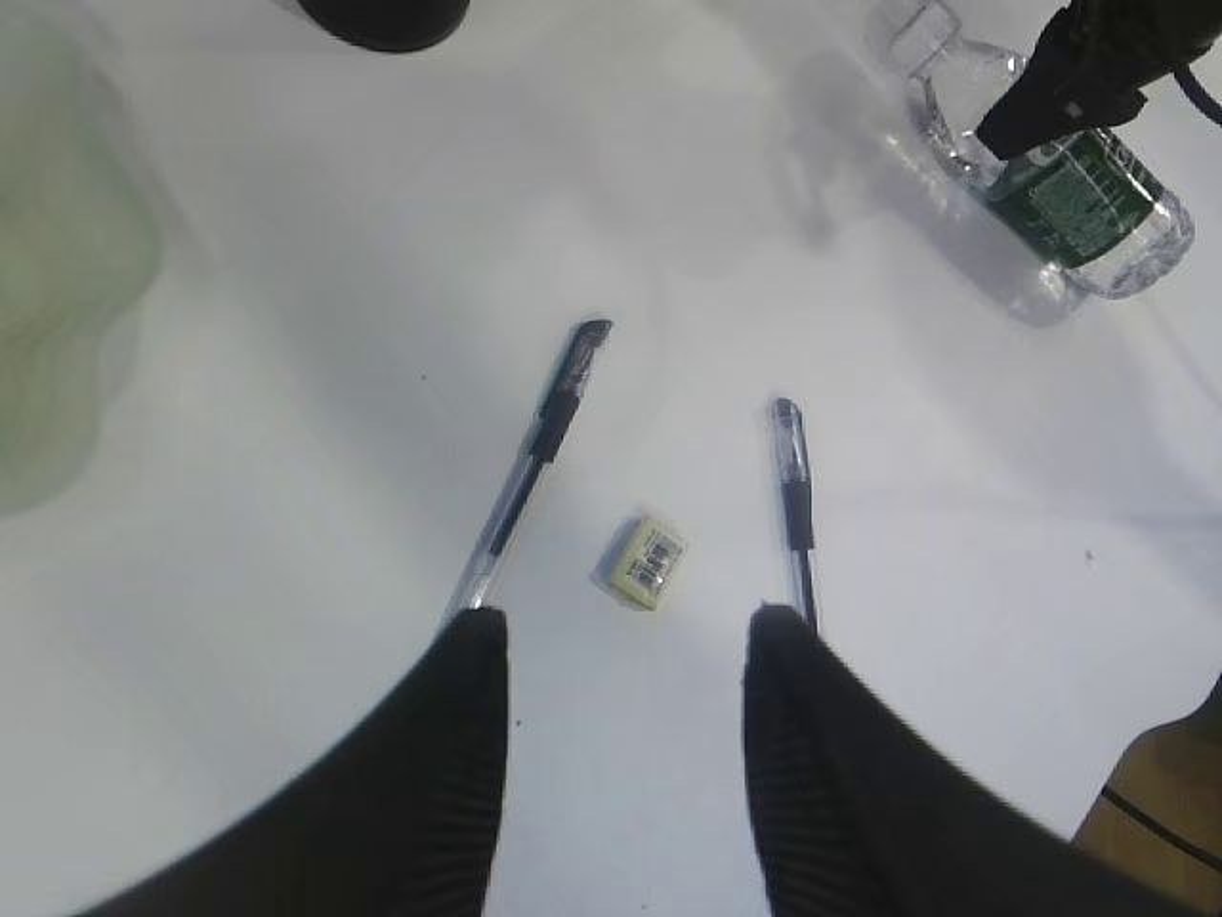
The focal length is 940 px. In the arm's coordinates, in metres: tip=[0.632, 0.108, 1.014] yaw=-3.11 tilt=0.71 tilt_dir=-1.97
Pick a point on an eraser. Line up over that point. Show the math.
Eraser: at (650, 562)
Going straight down, the gripper lands at: (392, 678)
Offset right in the picture ≈ 0.095 m
Offset up in the picture ≈ 0.045 m
Picture right, in the arm's axes = (cos(yaw), sin(yaw)) = (cos(-3.11), sin(-3.11)) = (-1.000, -0.032)
Picture up, in the arm's axes = (-sin(yaw), cos(yaw)) = (0.032, -1.000)
Move = offset right · picture right + offset up · picture up = 0.095 · (-1.000, -0.032) + 0.045 · (0.032, -1.000) = (-0.094, -0.048) m
Goal = tip + move = (0.632, 0.108) + (-0.094, -0.048) = (0.538, 0.060) m
Length of the move = √((-0.094)² + (-0.048)²) = 0.106 m
Lined up before moving (within 0.02 m)? 0.106 ≥ 0.02, so no
